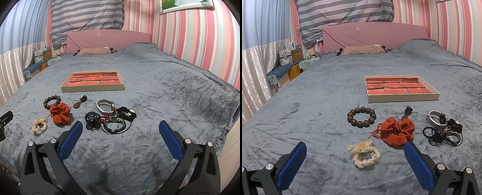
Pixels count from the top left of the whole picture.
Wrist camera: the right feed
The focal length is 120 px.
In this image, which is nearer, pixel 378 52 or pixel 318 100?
pixel 318 100

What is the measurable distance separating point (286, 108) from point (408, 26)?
228.2 cm

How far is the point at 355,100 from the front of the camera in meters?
0.490

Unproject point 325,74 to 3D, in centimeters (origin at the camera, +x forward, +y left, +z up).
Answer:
(85.1, 27.6, 17.4)

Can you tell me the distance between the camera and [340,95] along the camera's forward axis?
538 mm

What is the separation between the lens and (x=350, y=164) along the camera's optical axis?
0.236 m

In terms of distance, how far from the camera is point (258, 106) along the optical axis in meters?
1.068

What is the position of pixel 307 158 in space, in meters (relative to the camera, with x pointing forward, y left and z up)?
(0.243, 0.135, -0.151)

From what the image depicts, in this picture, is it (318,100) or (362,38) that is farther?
(362,38)

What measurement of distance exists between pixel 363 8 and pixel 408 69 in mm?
1609

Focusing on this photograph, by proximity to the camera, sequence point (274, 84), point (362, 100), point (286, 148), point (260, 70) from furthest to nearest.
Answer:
point (274, 84) → point (260, 70) → point (362, 100) → point (286, 148)

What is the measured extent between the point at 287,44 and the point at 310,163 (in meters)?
2.558

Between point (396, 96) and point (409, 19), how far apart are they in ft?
7.213

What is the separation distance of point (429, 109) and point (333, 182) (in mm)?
410

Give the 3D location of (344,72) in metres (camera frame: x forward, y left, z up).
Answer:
(0.883, 0.135, 0.196)

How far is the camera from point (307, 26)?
1.769m

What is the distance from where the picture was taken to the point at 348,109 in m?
0.438

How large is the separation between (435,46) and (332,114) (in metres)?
1.891

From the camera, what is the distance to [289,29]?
185.3cm

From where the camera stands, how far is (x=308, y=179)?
0.194 m

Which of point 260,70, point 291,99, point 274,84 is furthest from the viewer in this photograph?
point 274,84

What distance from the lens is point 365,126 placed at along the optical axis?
1.153 ft

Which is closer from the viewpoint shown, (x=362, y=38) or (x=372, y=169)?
(x=372, y=169)
